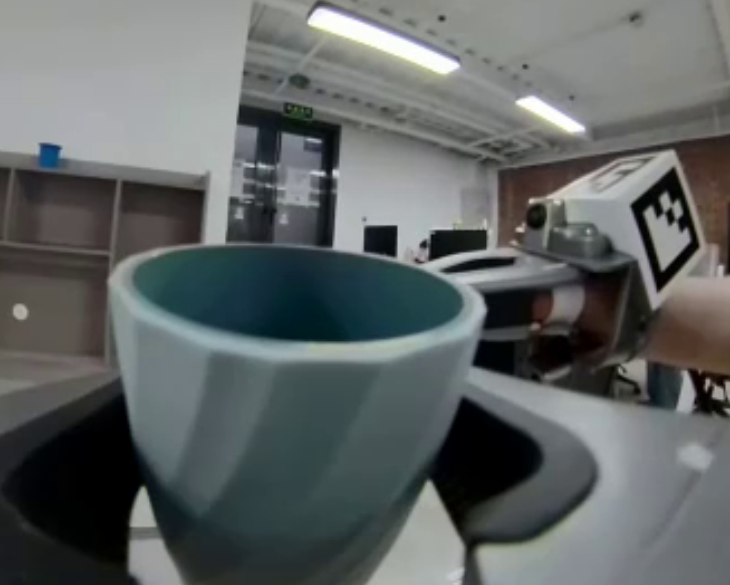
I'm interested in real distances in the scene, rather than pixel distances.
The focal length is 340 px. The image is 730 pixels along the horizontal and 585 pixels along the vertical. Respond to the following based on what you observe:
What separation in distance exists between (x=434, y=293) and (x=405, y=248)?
4611 millimetres

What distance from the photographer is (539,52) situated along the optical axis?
7.986 ft

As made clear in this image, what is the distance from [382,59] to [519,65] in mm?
1303

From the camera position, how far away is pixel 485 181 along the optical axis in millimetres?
5434

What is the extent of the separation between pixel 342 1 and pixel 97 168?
2096 mm

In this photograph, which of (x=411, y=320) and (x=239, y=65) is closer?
(x=411, y=320)

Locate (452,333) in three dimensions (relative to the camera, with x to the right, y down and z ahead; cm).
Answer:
(1.8, 0.9, 7.4)

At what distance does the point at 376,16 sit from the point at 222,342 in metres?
2.774

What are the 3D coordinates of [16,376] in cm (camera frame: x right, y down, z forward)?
(-85.9, 27.9, 59.2)

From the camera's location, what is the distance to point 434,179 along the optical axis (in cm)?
476.6

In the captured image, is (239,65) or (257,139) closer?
(239,65)

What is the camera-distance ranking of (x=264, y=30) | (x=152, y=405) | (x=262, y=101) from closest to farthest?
(x=152, y=405), (x=264, y=30), (x=262, y=101)

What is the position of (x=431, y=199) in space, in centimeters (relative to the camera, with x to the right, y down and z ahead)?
(99.0, -129.1, 479.2)

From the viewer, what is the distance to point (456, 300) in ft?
0.319

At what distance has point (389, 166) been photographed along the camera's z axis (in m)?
4.304

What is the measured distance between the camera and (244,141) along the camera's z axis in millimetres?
3275

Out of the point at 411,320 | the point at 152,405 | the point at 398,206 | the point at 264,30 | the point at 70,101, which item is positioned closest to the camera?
the point at 152,405

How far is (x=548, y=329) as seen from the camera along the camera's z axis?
0.623 ft

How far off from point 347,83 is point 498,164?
334.2 cm

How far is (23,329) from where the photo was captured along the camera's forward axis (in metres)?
0.721

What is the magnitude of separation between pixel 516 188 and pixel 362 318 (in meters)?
5.811

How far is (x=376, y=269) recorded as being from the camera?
0.384 feet

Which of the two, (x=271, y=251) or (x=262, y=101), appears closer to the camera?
(x=271, y=251)
